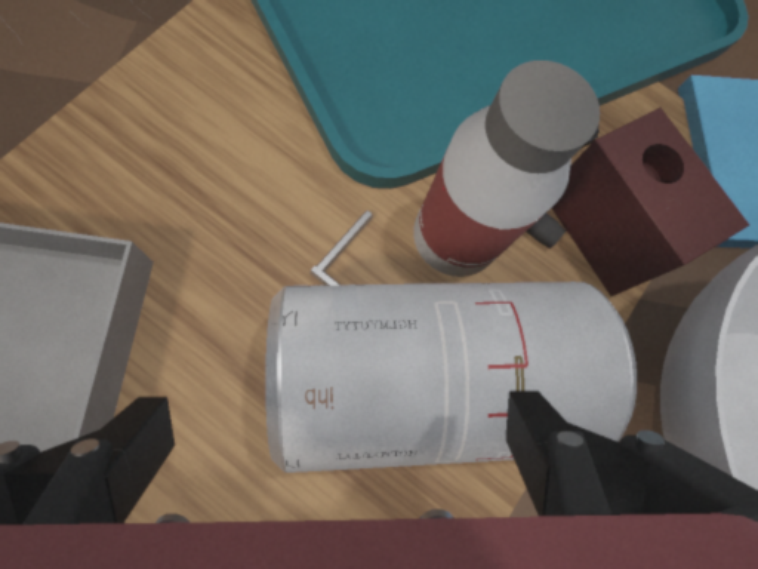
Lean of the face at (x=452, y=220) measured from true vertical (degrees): 0
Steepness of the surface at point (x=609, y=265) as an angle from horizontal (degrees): 90
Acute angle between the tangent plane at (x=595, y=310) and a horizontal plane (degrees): 29
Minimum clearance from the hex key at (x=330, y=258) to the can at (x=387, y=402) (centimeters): 1.6
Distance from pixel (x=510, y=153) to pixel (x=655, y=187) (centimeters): 9.0
